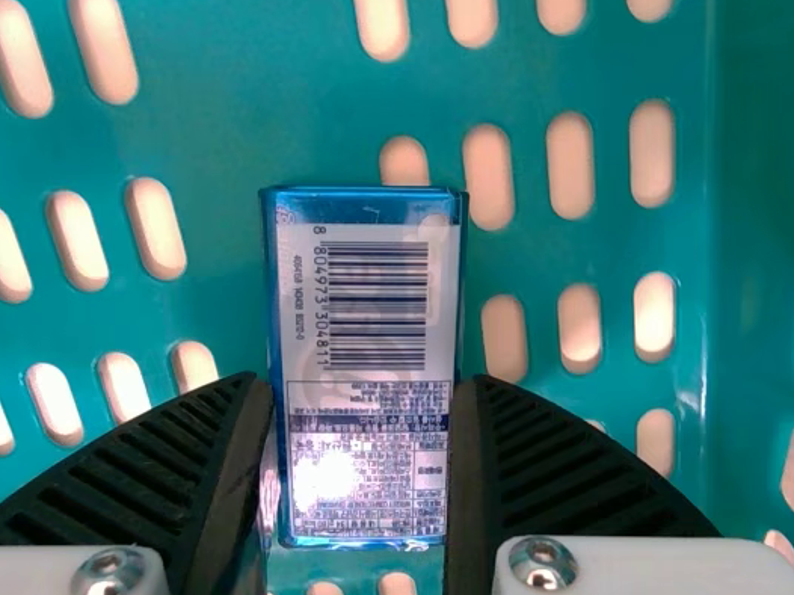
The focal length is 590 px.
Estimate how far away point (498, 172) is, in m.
0.126
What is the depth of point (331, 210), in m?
0.113
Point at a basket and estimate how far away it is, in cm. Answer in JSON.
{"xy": [667, 151], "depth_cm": 12.5}
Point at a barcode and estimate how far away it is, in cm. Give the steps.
Location: (379, 277)
Edge pixels: (375, 242), (375, 369)
Span in the image = 369 - 242 = 127 px
Actual span ≈ 2.6 cm
Depth = focal length * actual span / span in the image = 590 * 2.6 / 127 = 12.1 cm
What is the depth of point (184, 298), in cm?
13.3
